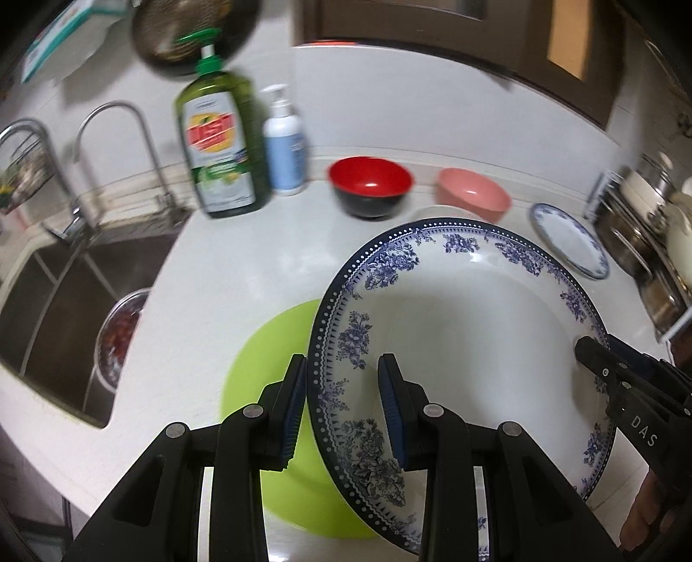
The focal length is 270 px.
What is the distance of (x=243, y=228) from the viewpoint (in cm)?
34.6

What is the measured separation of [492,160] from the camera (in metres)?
0.396

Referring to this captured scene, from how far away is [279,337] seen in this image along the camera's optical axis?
0.224 m

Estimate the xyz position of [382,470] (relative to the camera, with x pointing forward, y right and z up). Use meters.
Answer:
(0.095, 0.017, -0.076)

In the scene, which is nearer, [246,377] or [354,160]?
[246,377]

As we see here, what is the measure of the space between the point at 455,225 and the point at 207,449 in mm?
192

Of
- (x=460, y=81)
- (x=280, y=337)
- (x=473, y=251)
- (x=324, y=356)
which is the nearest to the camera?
(x=324, y=356)

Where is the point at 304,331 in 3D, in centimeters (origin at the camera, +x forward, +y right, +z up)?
(23.0, -3.4, -3.3)

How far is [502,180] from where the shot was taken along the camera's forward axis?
415 millimetres

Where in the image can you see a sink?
[65, 303]

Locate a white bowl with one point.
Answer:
[437, 212]

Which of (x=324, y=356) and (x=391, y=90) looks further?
(x=391, y=90)

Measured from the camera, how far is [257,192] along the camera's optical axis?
0.352 metres

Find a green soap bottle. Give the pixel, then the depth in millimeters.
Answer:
[219, 143], 266 millimeters

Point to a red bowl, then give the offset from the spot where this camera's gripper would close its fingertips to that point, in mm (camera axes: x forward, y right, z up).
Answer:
(370, 186), offset (244, 41, 195)

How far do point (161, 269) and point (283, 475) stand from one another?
295mm

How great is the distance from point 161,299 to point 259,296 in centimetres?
13.2

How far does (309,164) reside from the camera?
408mm

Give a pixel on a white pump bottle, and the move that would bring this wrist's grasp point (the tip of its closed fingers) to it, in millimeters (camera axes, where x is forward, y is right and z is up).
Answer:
(283,143), offset (190, -82, 244)

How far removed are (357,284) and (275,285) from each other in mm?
164

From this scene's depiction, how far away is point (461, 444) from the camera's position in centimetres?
6.1

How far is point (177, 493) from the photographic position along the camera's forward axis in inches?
1.65

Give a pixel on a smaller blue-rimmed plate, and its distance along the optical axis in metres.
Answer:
(569,240), 0.378 metres
